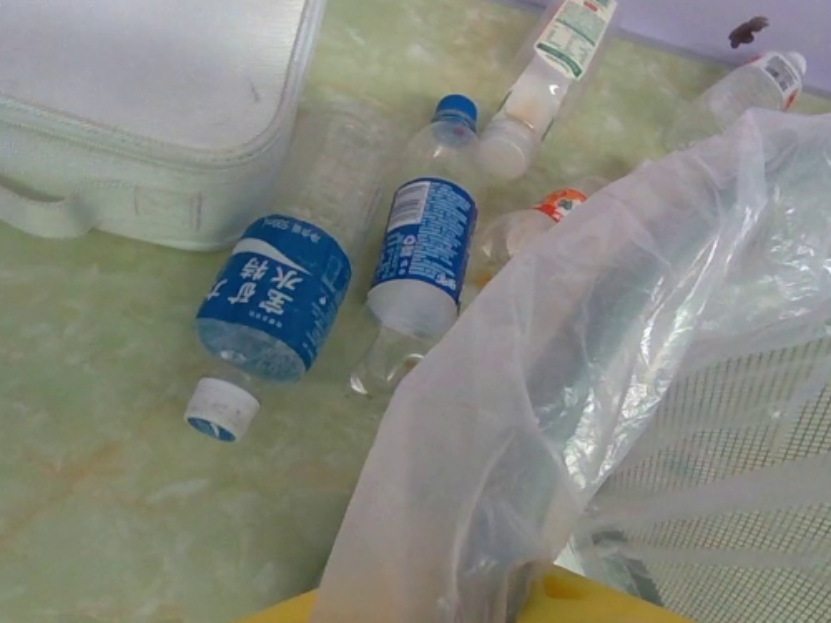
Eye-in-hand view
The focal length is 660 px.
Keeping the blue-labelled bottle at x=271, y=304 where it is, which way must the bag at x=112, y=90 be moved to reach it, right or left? Right
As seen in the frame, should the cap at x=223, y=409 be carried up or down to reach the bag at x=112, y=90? Up
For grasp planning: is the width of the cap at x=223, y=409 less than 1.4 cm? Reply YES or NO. NO
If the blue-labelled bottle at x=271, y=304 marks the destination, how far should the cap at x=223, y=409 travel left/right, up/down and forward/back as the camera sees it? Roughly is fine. Right by 2 cm; up by 5 cm; forward by 1 cm
